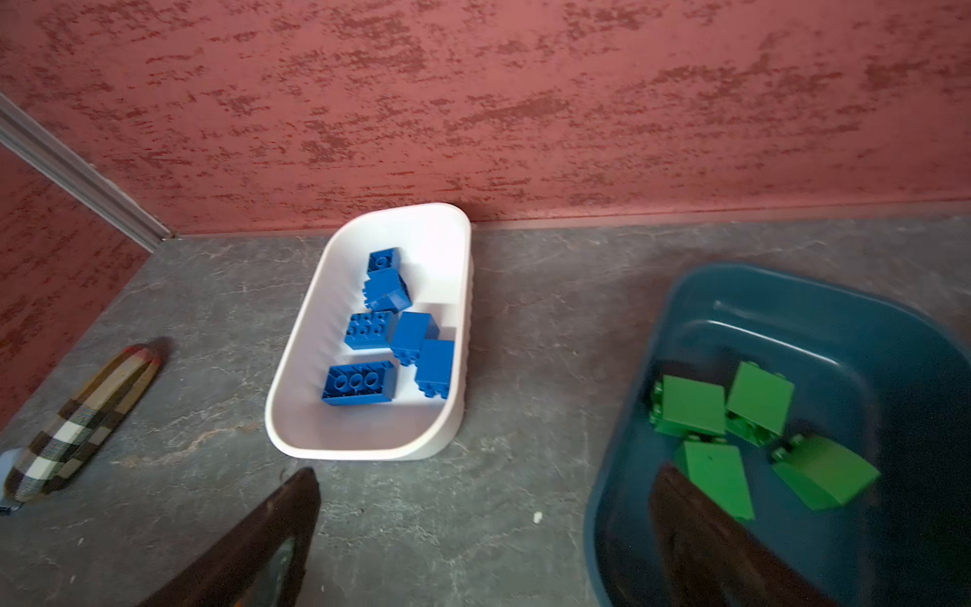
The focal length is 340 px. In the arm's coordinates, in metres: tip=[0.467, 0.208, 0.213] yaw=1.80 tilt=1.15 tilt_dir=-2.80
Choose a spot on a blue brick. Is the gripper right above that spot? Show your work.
Blue brick: pixel (416, 330)
Where the gripper would land: (542, 545)
Error right in the picture ≈ -0.097 m
Error up in the picture ≈ 0.158 m
Picture right, in the arm's axes = (cos(yaw), sin(yaw)) = (cos(1.80), sin(1.80)) = (-0.227, 0.974)
Picture up, in the arm's axes = (-sin(yaw), cos(yaw)) = (-0.974, -0.227)
Move = error right * picture right + error up * picture up = -0.097 * (-0.227, 0.974) + 0.158 * (-0.974, -0.227) = (-0.132, -0.130) m
Target = tip + move = (0.467, 0.208) + (-0.132, -0.130) = (0.335, 0.078) m
Length of the move = sqrt((-0.132)^2 + (-0.130)^2) = 0.185 m
Lined up (within 0.02 m)? 0.185 >= 0.02, so no
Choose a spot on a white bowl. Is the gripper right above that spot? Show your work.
White bowl: pixel (406, 428)
Where the gripper would land: (542, 545)
Error right in the picture ≈ -0.110 m
Error up in the picture ≈ 0.082 m
Picture right, in the arm's axes = (cos(yaw), sin(yaw)) = (cos(1.80), sin(1.80)) = (-0.227, 0.974)
Picture up, in the arm's axes = (-sin(yaw), cos(yaw)) = (-0.974, -0.227)
Move = error right * picture right + error up * picture up = -0.110 * (-0.227, 0.974) + 0.082 * (-0.974, -0.227) = (-0.055, -0.126) m
Target = tip + move = (0.467, 0.208) + (-0.055, -0.126) = (0.412, 0.082) m
Length of the move = sqrt((-0.055)^2 + (-0.126)^2) = 0.137 m
Lined up (within 0.02 m)? 0.137 >= 0.02, so no
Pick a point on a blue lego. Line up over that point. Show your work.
Blue lego: pixel (359, 384)
Where the gripper would land: (542, 545)
Error right in the picture ≈ -0.152 m
Error up in the picture ≈ 0.117 m
Picture right, in the arm's axes = (cos(yaw), sin(yaw)) = (cos(1.80), sin(1.80)) = (-0.227, 0.974)
Picture up, in the arm's axes = (-sin(yaw), cos(yaw)) = (-0.974, -0.227)
Move = error right * picture right + error up * picture up = -0.152 * (-0.227, 0.974) + 0.117 * (-0.974, -0.227) = (-0.079, -0.175) m
Target = tip + move = (0.467, 0.208) + (-0.079, -0.175) = (0.388, 0.033) m
Length of the move = sqrt((-0.079)^2 + (-0.175)^2) = 0.192 m
Lined up already (within 0.02 m)? 0.192 >= 0.02, so no
